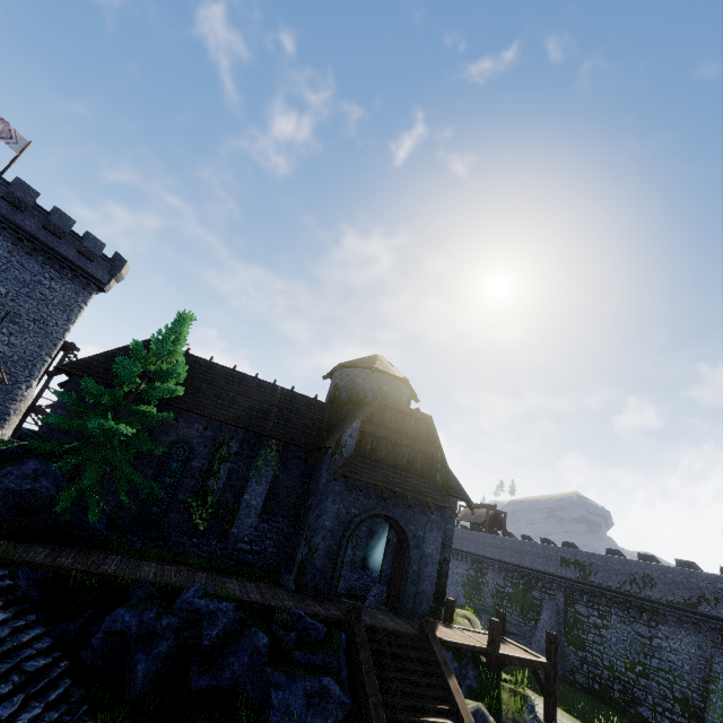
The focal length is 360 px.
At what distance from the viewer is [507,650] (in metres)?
15.2

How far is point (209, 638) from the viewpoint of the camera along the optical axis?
31.4 ft

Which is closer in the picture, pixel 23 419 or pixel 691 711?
pixel 691 711

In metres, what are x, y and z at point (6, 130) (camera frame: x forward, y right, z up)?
(25.77, -25.32, 16.47)

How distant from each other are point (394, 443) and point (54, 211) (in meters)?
30.2

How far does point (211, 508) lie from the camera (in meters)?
16.5

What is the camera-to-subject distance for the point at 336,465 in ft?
53.8

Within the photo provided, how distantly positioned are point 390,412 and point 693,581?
1036 inches

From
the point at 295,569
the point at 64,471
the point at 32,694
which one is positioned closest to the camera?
the point at 32,694

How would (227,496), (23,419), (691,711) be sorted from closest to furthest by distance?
(227,496) → (691,711) → (23,419)

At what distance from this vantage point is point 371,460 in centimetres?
1703

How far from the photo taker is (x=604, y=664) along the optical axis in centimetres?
2877

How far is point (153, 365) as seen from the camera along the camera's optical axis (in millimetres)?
15117

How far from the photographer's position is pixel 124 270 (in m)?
31.8

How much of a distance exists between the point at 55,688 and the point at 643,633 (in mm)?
36583

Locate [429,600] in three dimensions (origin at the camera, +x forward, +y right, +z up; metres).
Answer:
(16.19, 3.06, -10.70)

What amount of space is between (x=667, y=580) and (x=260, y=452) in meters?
31.2

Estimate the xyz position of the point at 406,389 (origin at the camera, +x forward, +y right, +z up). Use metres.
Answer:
(23.42, 2.89, -1.79)

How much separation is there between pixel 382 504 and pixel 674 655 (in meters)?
26.5

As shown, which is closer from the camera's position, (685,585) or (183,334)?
(183,334)

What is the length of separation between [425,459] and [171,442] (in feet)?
40.2

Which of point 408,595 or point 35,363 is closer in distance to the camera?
point 408,595

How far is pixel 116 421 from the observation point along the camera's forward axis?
1332 centimetres
